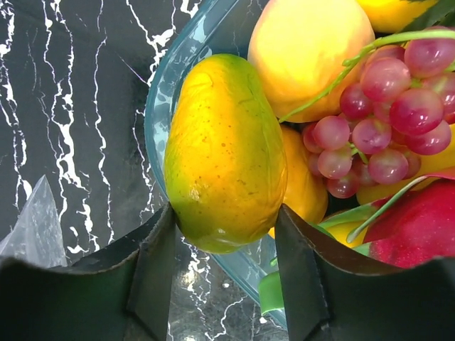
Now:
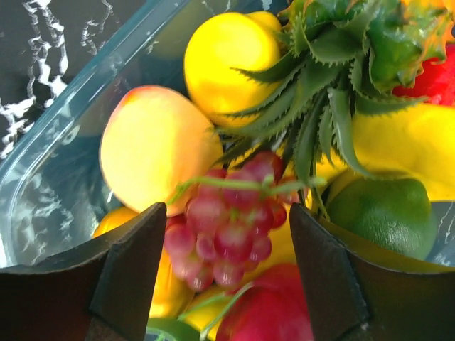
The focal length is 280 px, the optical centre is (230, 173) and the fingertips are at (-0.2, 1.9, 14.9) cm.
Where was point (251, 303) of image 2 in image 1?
[421, 196]
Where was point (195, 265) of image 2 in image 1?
[347, 161]
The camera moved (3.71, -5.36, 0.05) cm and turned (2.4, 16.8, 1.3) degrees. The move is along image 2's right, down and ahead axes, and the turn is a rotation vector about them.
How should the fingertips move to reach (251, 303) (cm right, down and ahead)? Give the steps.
Same point in image 1: (421, 196)
Lens distortion: small
Without the rotation = (421, 196) rotated by (-2.4, -16.8, -1.3) degrees = (319, 201)
Parallax in y = 201 - 303 = -102 px
Pixels from centre = 201 - 173 = 28 px
Depth = (focal length * move down - pixels from centre * move ahead) / parallax = (280 * (-5.36) - 28 * 0.05) / (-102) = (-1500.8 - 1.4) / (-102) = -1502.2 / (-102) = 14.7 cm
Right of the camera = (x - centre x) * depth / focal length = (251 - 230) * 14.7 / 280 = 1.1 cm
Down from the camera = (y - centre y) * depth / focal length = (303 - 173) * 14.7 / 280 = 6.8 cm
From the fingertips = (right, down, depth) - fingertips = (1.1, 6.8, 14.7) - (-0.2, 1.9, 14.9) = (1.3, 4.9, -0.2) cm
Would closing now pinch that exact spot? no
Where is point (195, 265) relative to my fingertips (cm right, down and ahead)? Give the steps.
Same point in image 1: (347, 161)
Lens distortion: small
Without the rotation = (347, 161) rotated by (-2.4, -16.8, -1.3) degrees = (259, 172)
Parallax in y = 172 - 265 = -93 px
Pixels from centre = 172 - 173 = -1 px
Depth = (focal length * move down - pixels from centre * move ahead) / parallax = (280 * (-5.36) - (-1) * 0.05) / (-93) = (-1500.8 - (-0.05)) / (-93) = -1500.75 / (-93) = 16.1 cm
Right of the camera = (x - centre x) * depth / focal length = (195 - 230) * 16.1 / 280 = -2.0 cm
Down from the camera = (y - centre y) * depth / focal length = (265 - 173) * 16.1 / 280 = 5.3 cm
From the fingertips = (right, down, depth) - fingertips = (-2.0, 5.3, 16.1) - (-0.2, 1.9, 14.9) = (-1.8, 3.4, 1.2) cm
Would closing now pinch that exact spot? no
